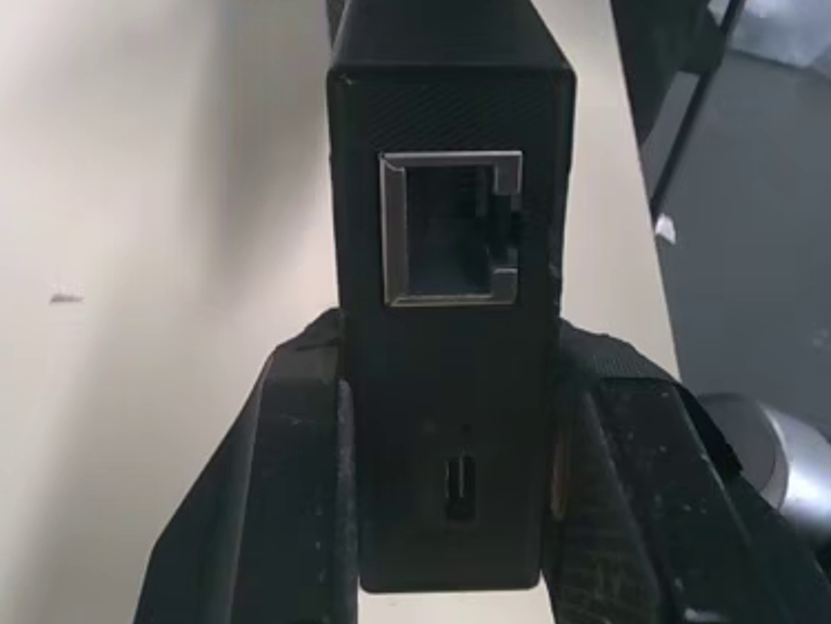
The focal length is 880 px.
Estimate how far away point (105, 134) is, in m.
0.246
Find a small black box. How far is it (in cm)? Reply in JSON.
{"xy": [449, 76], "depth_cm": 7.7}
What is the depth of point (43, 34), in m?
0.266
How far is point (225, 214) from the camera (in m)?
0.239
